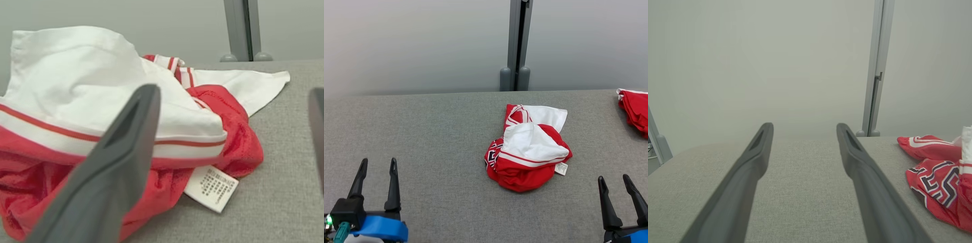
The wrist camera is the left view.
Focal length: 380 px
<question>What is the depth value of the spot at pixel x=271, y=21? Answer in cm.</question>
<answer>67.5 cm</answer>
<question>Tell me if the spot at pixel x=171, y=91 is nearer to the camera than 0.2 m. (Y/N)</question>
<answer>N</answer>
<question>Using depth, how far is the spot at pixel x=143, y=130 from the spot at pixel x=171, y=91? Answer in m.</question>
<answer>0.170 m</answer>
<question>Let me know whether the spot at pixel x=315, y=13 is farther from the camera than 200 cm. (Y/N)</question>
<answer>N</answer>
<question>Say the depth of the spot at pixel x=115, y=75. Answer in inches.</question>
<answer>9.8 in</answer>
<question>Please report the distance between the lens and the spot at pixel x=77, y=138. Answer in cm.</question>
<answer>22.5 cm</answer>
